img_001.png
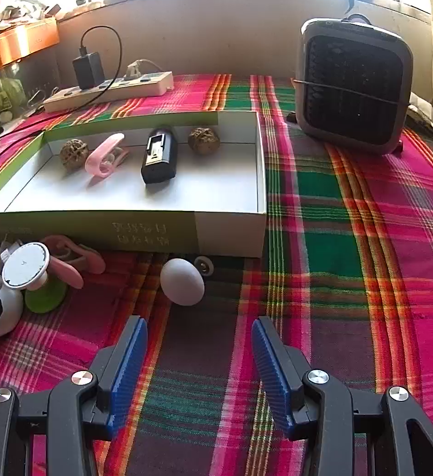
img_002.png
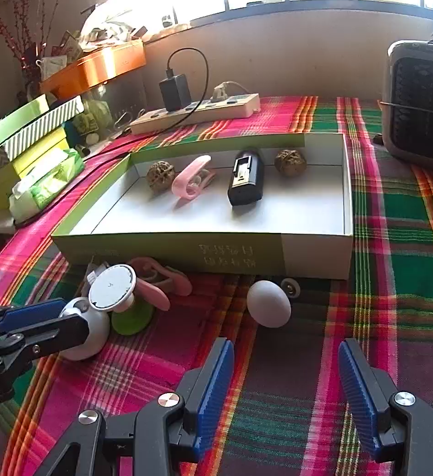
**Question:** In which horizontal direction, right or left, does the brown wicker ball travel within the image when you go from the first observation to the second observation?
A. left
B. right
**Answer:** B. right

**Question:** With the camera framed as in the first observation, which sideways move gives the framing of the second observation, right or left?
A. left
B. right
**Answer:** A. left

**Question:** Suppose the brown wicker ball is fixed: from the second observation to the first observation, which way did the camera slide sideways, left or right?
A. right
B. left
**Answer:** A. right

